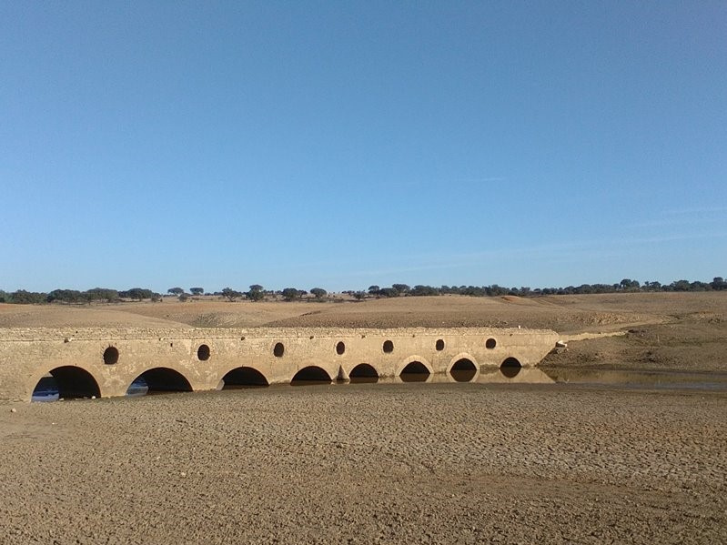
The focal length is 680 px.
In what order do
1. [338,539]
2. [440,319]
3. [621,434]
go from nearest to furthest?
[338,539] → [621,434] → [440,319]

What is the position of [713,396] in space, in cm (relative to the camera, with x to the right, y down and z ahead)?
(1541, 544, 3002)

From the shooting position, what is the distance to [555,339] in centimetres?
4962

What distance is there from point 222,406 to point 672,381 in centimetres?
2614

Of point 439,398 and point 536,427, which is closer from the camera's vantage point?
point 536,427

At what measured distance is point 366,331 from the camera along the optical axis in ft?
125

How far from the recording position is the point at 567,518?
36.4 ft

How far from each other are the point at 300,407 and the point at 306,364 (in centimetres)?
1084

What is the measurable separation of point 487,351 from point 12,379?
93.5 feet

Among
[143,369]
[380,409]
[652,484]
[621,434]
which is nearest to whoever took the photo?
[652,484]

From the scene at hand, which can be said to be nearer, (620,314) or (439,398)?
(439,398)

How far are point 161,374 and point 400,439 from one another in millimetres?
17949

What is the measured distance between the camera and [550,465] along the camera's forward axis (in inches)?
589

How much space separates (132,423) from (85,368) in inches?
304

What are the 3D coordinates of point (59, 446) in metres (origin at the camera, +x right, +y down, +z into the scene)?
(-7.54, 4.31, 16.94)

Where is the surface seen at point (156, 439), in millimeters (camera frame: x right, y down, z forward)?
(-5368, 4351, 17734)

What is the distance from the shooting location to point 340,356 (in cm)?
3669

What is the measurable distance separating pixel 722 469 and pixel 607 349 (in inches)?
1402

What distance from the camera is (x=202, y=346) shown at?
102 ft

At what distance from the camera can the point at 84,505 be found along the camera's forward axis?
11.9 m

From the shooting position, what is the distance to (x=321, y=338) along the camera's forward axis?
118 ft

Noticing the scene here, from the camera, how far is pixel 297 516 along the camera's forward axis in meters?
11.3

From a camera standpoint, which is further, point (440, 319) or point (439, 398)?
point (440, 319)
